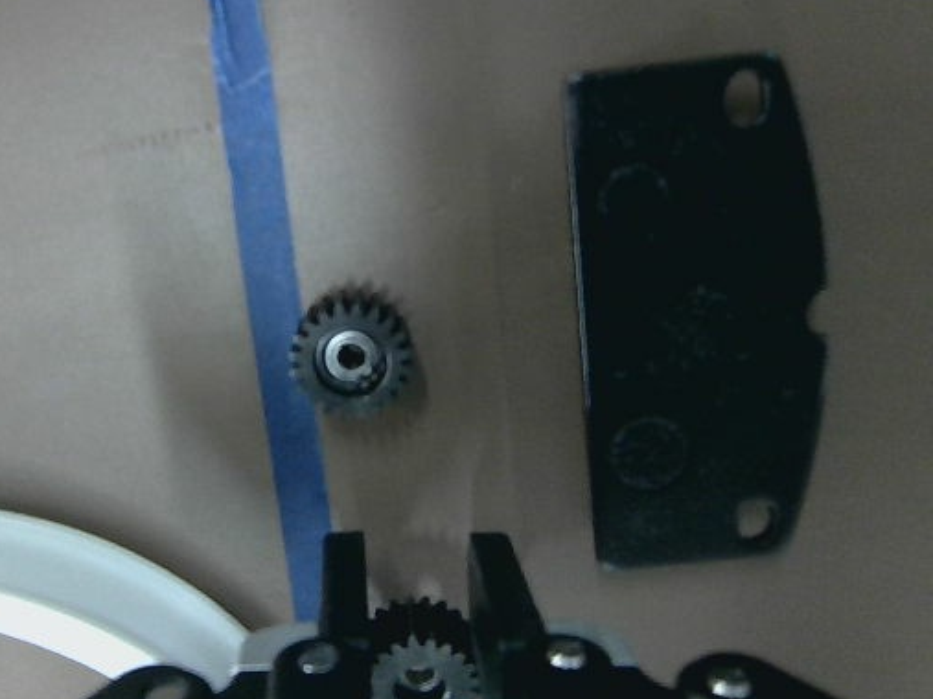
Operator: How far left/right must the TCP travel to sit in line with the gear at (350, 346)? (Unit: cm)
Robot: left: 1.2
